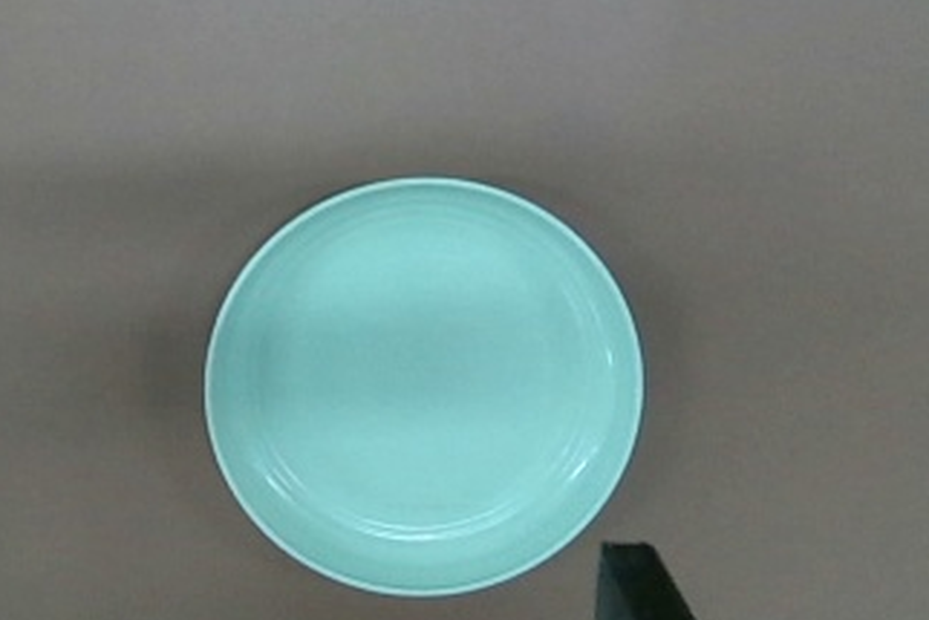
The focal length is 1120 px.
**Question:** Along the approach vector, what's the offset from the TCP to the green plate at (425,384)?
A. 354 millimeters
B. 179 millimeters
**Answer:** A

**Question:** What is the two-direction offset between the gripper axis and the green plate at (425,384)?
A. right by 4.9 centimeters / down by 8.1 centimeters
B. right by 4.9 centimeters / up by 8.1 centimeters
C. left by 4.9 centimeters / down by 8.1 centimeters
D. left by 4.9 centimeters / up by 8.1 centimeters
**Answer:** A

